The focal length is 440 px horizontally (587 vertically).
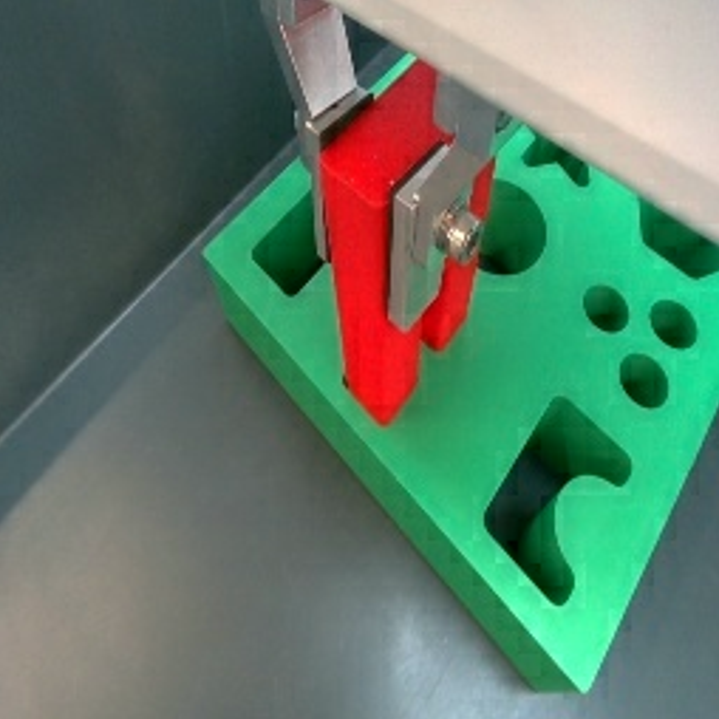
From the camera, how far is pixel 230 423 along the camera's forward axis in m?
0.251

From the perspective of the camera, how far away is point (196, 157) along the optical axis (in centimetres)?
28.3

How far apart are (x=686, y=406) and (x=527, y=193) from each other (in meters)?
0.112

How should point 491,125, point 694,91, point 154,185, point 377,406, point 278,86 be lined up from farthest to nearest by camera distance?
point 278,86 > point 154,185 > point 377,406 > point 491,125 > point 694,91

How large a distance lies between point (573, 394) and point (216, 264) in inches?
7.21

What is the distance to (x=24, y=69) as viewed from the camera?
200 millimetres

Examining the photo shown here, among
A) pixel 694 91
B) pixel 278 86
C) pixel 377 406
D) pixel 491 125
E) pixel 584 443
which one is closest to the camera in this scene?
pixel 694 91

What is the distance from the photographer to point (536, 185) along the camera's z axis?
0.251 m

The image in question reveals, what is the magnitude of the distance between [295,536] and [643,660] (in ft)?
0.560

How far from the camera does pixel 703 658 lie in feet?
0.678

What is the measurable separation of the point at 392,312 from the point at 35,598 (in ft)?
0.703

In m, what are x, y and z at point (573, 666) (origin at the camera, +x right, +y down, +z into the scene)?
(0.078, 0.085, 0.162)

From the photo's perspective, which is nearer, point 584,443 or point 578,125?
point 578,125

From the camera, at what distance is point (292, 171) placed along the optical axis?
25.7cm

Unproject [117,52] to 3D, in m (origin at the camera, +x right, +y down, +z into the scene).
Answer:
(-0.127, -0.121, 0.227)

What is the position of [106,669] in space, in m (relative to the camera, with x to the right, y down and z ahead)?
(-0.120, 0.110, 0.205)

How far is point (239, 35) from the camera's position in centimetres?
27.4

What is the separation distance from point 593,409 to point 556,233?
0.254 ft

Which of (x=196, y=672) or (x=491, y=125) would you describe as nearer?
(x=491, y=125)

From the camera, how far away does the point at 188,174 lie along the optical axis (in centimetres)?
28.2

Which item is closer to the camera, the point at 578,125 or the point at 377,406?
the point at 578,125

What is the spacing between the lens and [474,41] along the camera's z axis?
0.073 m

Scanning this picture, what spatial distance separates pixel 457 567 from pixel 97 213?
0.783 ft
